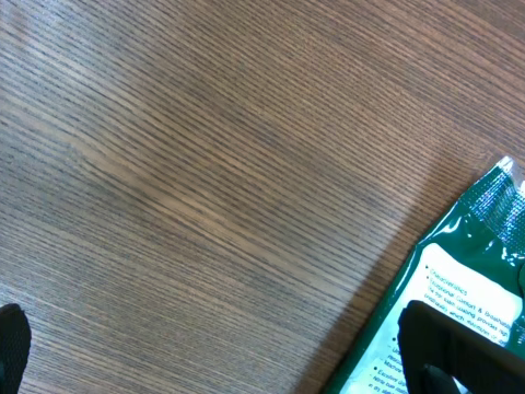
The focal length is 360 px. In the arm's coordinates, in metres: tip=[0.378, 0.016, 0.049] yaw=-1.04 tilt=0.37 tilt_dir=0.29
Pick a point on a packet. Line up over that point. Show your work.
Packet: at (481, 269)
Going straight down, the gripper lands at: (199, 261)
Error right in the picture ≈ 0.136 m
Error up in the picture ≈ -0.006 m
Picture right, in the arm's axes = (cos(yaw), sin(yaw)) = (cos(-1.04), sin(-1.04)) = (0.506, -0.862)
Picture up, in the arm's axes = (-sin(yaw), cos(yaw)) = (0.862, 0.506)
Move = error right × picture right + error up × picture up = 0.136 × (0.506, -0.862) + (-0.006) × (0.862, 0.506) = (0.064, -0.120) m
Goal = tip + move = (0.378, 0.016) + (0.064, -0.120) = (0.442, -0.104) m
Distance to move = √(0.064² + (-0.120)²) = 0.136 m
Lined up to begin with (within 0.02 m)? 0.136 ≥ 0.02, so no
